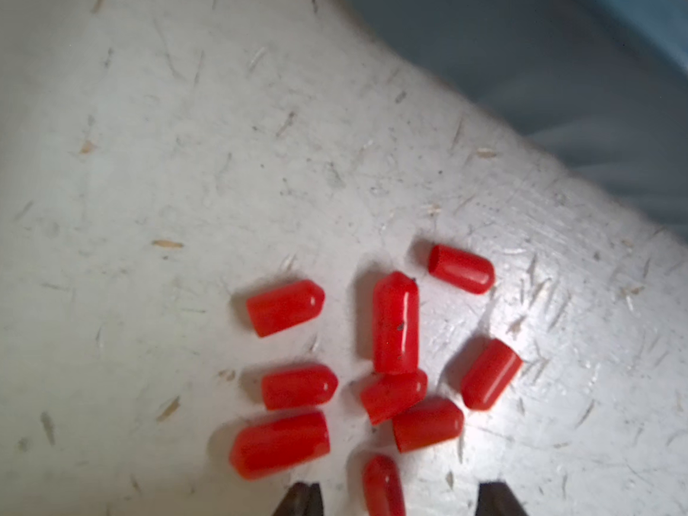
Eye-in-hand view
Any idea how far point [123, 128] is from point [588, 222]?
A: 5 inches
B: 2 inches
Answer: A
Camera distance of the worktop seen at [80, 219]?
A: 6 inches
B: 4 inches
C: 18 inches
D: 11 inches
Answer: B
How much distance separates the camera from point [123, 128]?
A: 4 inches
B: 2 inches
Answer: A
distance camera point [256, 304]
A: 2 inches
B: 7 inches
C: 1 inch
D: 4 inches
Answer: D
For point [674, 478] and point [142, 160], whose distance to the camera is larger?
A: point [142, 160]
B: point [674, 478]
Answer: B
Judging from the image, how far is the worktop seen at [80, 219] from point [674, 478]?
A: 16 inches
B: 7 inches
Answer: B
How far off is point [402, 116] from whoever took this picture?
A: 6 inches
B: 3 inches
C: 4 inches
D: 2 inches
Answer: C
Point [588, 222] is less than 2 inches from camera, true?
A: No
B: Yes
Answer: A
